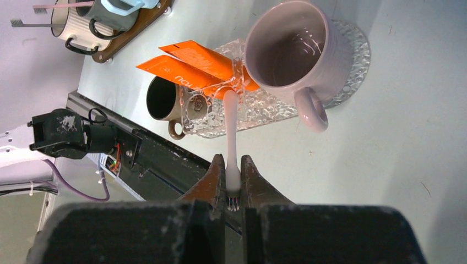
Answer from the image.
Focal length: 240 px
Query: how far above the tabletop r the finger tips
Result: 0.177 metres
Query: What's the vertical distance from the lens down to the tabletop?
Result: 0.300 metres
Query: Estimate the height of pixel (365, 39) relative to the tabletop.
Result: 0.000 metres
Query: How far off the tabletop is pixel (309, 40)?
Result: 0.016 metres
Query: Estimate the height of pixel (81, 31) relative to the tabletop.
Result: 0.094 metres
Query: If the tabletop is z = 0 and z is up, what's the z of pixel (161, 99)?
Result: 0.073 metres
